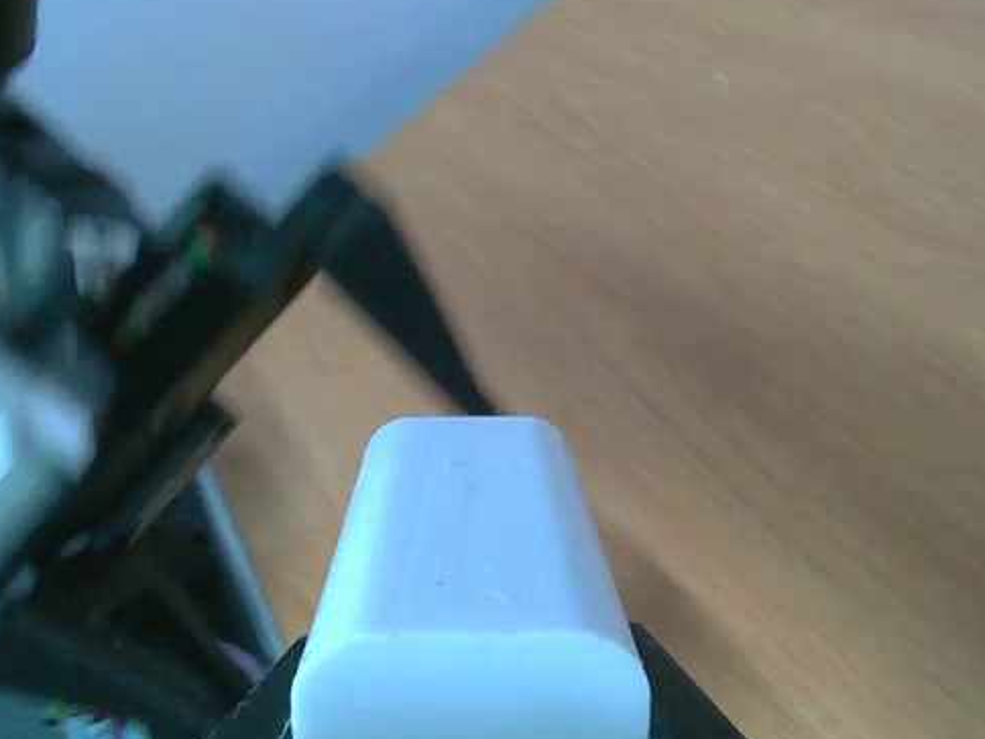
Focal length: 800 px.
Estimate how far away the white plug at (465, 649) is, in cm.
6.6
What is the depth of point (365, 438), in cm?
45.6
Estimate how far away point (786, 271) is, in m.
0.385
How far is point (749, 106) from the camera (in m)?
0.456
